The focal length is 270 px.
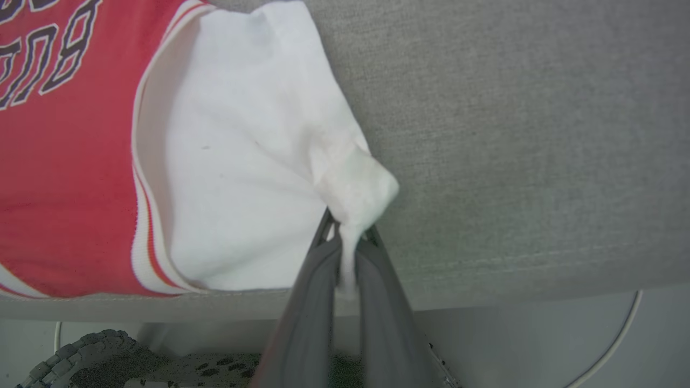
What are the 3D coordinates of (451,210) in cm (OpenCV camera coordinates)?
(5.0, 0.9, 12.2)

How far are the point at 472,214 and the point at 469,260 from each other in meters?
0.021

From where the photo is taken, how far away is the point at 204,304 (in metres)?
0.143

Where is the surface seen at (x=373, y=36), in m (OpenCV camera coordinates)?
(0.015, -0.076, 0.128)

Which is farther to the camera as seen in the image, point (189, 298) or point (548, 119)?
point (189, 298)

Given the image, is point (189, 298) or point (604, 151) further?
point (189, 298)

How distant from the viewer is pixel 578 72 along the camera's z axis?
11.4cm

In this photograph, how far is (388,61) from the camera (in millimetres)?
128

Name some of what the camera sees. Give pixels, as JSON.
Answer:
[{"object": "white cable", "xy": [616, 344]}]

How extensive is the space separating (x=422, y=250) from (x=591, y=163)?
84 mm

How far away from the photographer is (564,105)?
115mm

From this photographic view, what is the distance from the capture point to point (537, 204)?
11.7cm

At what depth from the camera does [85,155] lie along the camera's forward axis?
151mm

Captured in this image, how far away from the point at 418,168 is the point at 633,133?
0.097 meters

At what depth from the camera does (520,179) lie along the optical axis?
0.118 metres

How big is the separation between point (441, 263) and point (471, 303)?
0.023 meters

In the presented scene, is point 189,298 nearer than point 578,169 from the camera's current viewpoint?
No

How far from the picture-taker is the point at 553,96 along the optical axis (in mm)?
116
